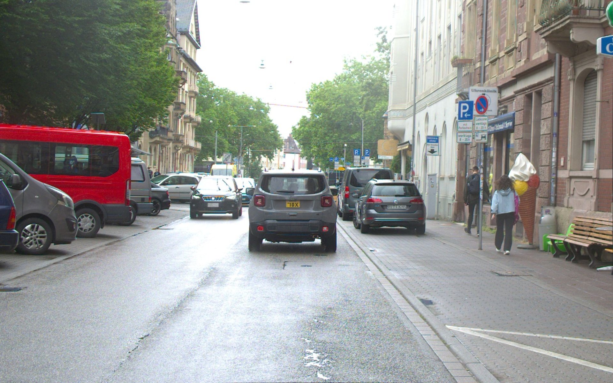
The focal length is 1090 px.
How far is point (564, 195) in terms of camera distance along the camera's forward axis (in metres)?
23.6

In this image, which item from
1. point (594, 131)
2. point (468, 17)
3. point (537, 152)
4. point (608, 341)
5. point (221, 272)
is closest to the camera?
point (608, 341)

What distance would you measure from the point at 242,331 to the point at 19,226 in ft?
24.5

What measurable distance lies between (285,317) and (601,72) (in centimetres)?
1250

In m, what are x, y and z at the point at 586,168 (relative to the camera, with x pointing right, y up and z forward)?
(5.78, 0.38, 22.39)

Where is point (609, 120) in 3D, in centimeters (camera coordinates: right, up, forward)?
(567, 125, 2036)

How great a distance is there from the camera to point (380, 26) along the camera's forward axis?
75.5 metres

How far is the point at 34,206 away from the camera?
1967 cm

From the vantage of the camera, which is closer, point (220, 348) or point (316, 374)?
point (316, 374)

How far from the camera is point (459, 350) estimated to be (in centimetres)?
967

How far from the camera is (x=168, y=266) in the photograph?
1798 centimetres

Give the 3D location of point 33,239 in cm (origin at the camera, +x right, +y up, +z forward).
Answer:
(-486, -93, 1963)

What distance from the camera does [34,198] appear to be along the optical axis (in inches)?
774

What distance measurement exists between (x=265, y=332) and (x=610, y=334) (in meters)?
3.36

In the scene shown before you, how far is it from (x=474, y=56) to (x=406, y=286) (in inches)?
895

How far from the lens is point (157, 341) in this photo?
10063mm

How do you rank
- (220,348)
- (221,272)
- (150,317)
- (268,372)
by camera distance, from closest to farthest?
(268,372), (220,348), (150,317), (221,272)

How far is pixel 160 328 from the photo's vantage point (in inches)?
432

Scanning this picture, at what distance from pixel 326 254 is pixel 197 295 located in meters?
7.55

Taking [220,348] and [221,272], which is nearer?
[220,348]

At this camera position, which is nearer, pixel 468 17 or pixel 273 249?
pixel 273 249

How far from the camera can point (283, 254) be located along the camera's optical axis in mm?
20941

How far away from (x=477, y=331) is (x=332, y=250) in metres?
11.2
